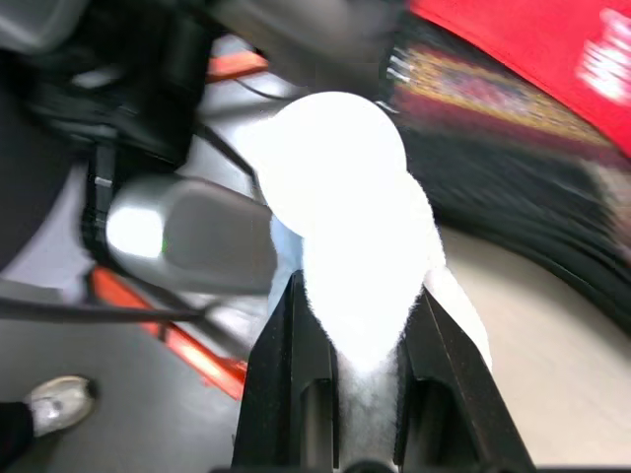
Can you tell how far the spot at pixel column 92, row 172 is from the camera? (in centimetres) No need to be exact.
27 centimetres
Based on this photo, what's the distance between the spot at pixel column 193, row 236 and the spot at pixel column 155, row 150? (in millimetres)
70 millimetres
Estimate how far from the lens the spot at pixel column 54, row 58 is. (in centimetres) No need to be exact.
21 centimetres
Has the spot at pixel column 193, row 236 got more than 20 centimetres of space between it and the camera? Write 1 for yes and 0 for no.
1
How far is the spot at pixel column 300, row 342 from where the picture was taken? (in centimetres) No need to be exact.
7 centimetres
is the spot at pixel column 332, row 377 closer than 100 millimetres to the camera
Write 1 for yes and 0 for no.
1
